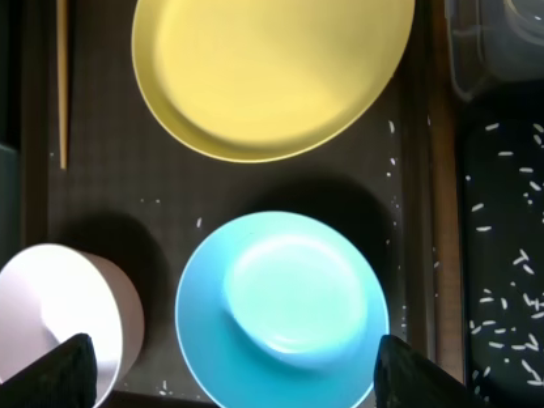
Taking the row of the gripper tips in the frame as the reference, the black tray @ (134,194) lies above it.
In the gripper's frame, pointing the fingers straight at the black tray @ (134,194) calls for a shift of 7.4 centimetres left and 4.7 centimetres down.
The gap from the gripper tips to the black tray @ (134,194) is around 24.3 centimetres.
